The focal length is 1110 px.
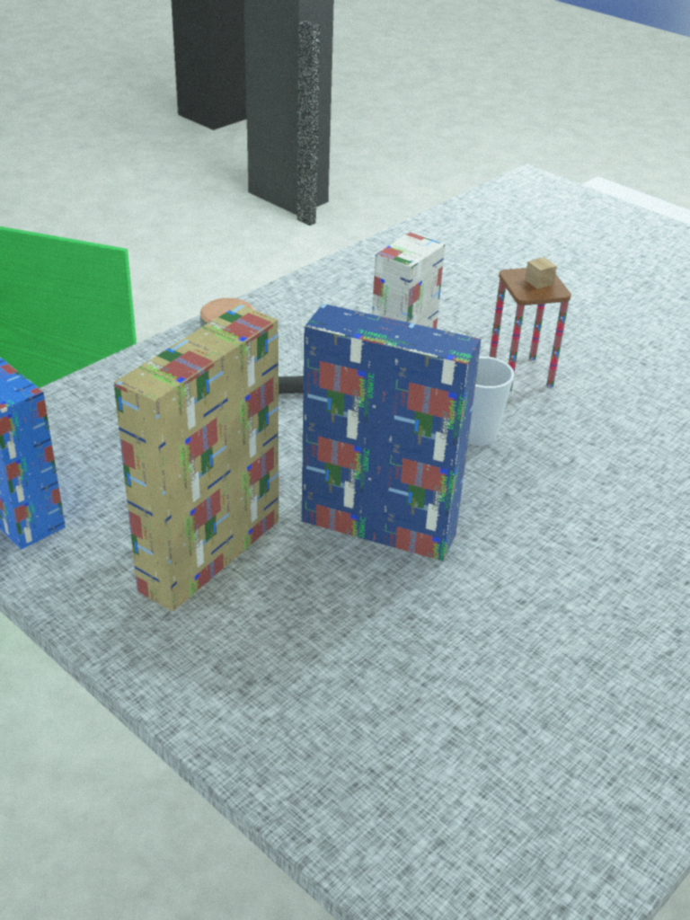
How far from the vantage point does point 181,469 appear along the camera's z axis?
115.3 cm

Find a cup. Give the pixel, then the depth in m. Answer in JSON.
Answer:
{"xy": [489, 400], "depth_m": 1.457}

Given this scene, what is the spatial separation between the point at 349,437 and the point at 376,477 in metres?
0.060

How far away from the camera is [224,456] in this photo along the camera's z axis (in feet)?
3.981

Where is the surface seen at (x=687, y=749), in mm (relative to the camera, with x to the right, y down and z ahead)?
(348, 294, 1124)

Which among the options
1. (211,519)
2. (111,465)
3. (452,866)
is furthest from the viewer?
(111,465)

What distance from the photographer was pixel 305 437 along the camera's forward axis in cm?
129.4

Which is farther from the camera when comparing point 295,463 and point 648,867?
point 295,463

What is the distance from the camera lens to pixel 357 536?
1357mm

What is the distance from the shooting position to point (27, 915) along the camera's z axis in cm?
179.3

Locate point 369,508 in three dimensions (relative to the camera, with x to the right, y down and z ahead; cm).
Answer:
(2.9, 5.7, 132.2)

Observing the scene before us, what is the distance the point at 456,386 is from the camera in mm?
1177

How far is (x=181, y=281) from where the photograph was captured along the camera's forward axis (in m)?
3.441

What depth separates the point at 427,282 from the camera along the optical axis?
5.383 feet

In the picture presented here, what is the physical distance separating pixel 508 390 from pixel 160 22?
4.648 meters

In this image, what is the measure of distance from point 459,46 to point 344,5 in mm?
812

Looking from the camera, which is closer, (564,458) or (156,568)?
(156,568)

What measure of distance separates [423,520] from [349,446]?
126 millimetres
